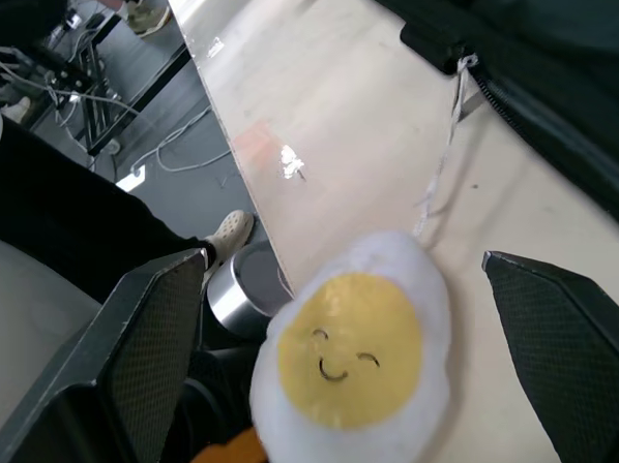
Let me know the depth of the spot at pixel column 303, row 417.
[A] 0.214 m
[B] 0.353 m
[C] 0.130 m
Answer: C
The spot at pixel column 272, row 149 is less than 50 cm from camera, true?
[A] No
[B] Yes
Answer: B
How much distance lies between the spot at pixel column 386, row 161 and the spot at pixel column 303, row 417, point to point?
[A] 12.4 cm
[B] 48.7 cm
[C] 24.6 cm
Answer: A
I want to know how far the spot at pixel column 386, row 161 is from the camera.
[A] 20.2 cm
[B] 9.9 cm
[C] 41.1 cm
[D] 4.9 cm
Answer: A
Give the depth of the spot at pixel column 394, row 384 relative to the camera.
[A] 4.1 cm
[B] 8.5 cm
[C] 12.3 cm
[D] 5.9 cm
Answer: C
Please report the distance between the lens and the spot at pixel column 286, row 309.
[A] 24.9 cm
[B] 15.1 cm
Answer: B
